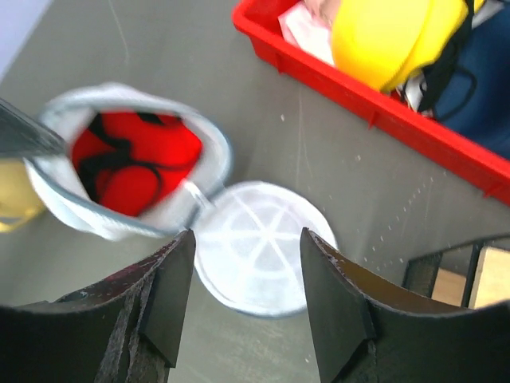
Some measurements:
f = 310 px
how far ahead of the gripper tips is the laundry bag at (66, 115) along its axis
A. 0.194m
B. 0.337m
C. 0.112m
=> C
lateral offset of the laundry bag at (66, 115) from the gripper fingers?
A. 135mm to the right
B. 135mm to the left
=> B
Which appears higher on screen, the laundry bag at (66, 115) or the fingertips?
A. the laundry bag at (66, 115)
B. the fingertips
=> A
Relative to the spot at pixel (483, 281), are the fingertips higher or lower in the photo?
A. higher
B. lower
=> A
